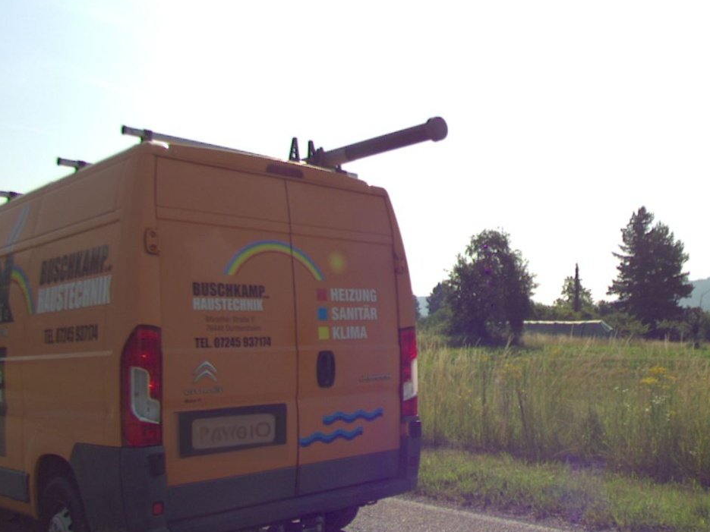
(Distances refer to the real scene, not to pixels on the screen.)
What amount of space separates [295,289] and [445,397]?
1.07 m

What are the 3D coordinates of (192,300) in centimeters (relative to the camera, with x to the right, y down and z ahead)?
(-71, 15, 354)

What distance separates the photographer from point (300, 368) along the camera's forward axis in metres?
3.31

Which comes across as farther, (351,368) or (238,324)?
(351,368)

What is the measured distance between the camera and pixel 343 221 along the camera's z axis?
11.8ft

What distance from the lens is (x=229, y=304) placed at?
3.31 meters

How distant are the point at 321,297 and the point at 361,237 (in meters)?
0.41

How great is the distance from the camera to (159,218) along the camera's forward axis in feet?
12.7

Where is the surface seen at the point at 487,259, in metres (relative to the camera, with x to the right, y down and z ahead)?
(0.74, -0.04, 4.22)

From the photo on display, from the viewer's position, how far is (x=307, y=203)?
3477mm

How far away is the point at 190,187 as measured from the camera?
3656 millimetres

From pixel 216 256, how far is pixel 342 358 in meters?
0.69

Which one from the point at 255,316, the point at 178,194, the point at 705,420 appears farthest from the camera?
the point at 705,420

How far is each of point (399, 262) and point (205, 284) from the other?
916 millimetres

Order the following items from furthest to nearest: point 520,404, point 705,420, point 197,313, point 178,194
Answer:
point 705,420
point 520,404
point 178,194
point 197,313

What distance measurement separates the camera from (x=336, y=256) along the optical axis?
3.54 meters

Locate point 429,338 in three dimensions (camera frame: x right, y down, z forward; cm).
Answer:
(38, 36, 385)

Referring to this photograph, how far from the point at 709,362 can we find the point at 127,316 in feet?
21.3

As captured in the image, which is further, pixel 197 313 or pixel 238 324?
pixel 197 313

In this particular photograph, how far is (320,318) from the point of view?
3405 mm

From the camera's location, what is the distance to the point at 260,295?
3.23 meters

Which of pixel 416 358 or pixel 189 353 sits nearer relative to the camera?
pixel 189 353

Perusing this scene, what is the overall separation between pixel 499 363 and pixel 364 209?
3.91ft
